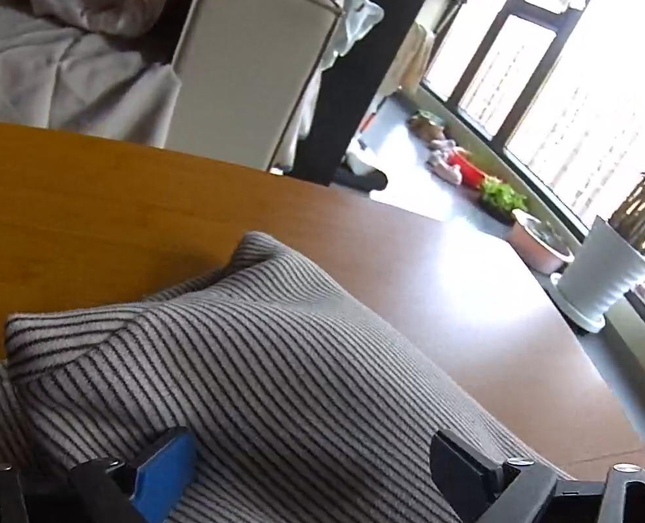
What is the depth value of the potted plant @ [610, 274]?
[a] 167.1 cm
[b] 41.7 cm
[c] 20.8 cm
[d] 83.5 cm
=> [a]
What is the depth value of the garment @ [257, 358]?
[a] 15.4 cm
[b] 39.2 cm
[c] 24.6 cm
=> [a]
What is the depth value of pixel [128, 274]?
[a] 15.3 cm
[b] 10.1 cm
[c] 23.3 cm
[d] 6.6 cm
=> [c]
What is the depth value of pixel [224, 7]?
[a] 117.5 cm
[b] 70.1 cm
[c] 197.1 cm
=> [b]
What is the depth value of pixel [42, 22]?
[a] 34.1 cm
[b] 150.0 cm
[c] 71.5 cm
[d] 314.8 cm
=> [c]
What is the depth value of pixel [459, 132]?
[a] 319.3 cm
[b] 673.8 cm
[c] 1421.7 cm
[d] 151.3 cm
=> [a]
